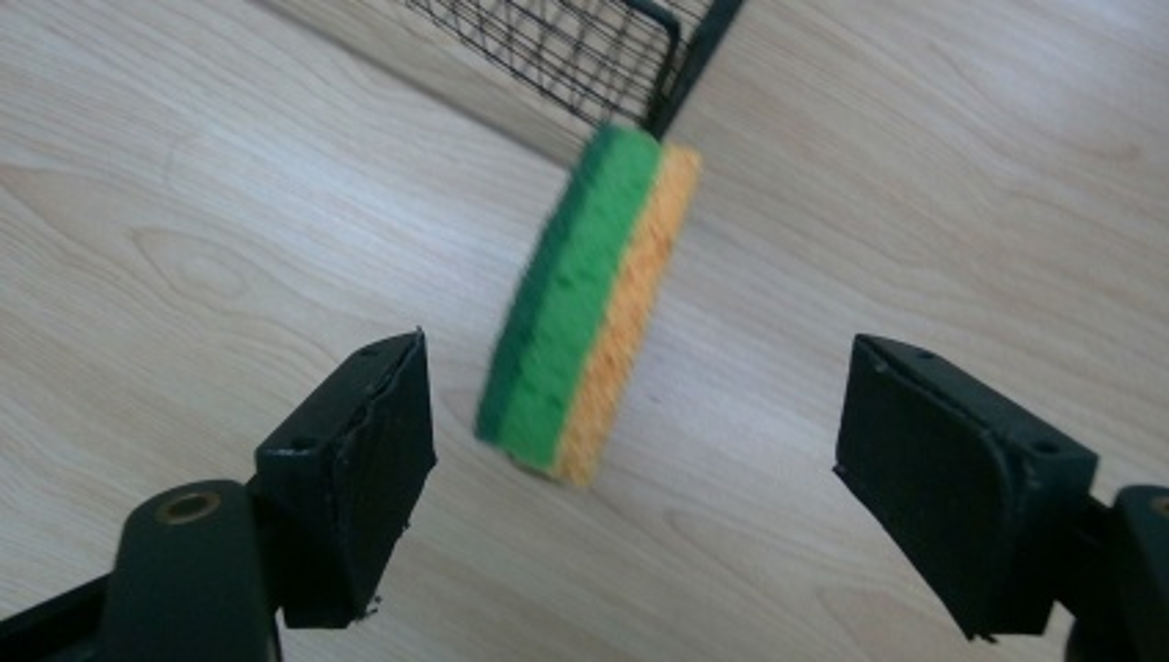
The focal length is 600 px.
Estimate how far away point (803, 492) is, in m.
0.21
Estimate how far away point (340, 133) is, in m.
0.23
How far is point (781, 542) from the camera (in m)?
0.21
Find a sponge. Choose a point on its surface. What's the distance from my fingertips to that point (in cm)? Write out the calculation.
Where the fingertips would meet: pixel (630, 365), depth ~ 11.2 cm
Sponge: pixel (574, 329), depth ~ 12.0 cm
Ahead = object depth - fingertip depth = 12.0 - 11.2 = 0.8 cm
Right of the fingertips ~ -1.1 cm
Down from the fingertips ~ -0.7 cm
Straight-line distance = sqrt(ahead**2 + right**2 + down**2) = sqrt(0.8**2 + (-1.1)**2 + (-0.7)**2) = 1.5 cm
